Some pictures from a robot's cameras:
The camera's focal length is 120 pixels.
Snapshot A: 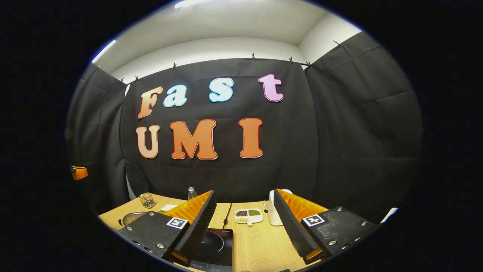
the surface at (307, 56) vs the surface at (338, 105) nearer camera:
surface at (338, 105)
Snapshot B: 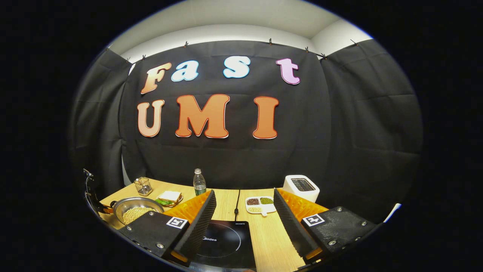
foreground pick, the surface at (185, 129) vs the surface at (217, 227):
surface at (217, 227)
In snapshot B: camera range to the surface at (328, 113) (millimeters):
758
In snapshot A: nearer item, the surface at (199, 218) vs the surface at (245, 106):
surface at (199, 218)
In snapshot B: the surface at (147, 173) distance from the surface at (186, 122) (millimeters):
642
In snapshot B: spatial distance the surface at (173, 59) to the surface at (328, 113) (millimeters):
1368
